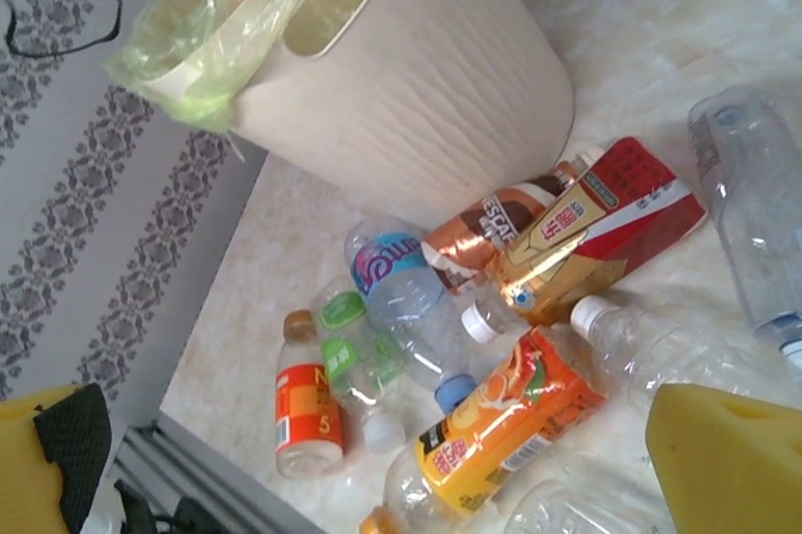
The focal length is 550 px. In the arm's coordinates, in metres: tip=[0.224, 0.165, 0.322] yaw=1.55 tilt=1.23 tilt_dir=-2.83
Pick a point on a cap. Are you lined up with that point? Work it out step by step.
Cap: at (456, 387)
Where the gripper would land if lowered straight down: below the image
Gap right in the image ≈ -0.162 m
Gap up in the image ≈ 0.110 m
Image right, in the arm's axes = (cos(yaw), sin(yaw)) = (cos(1.55), sin(1.55)) = (0.021, 1.000)
Image up, in the arm's axes = (-sin(yaw), cos(yaw)) = (-1.000, 0.021)
Move = gap right * image right + gap up * image up = -0.162 * (0.021, 1.000) + 0.110 * (-1.000, 0.021) = (-0.113, -0.160) m
Goal = tip + move = (0.224, 0.165) + (-0.113, -0.160) = (0.111, 0.005) m
Distance to move = sqrt((-0.113)^2 + (-0.160)^2) = 0.196 m
Lined up (within 0.02 m)? 0.196 >= 0.02, so no
